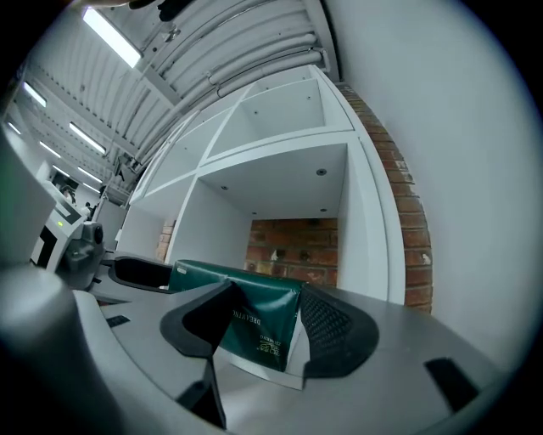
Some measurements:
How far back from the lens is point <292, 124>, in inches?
16
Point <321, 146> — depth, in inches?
5
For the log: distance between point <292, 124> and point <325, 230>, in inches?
15
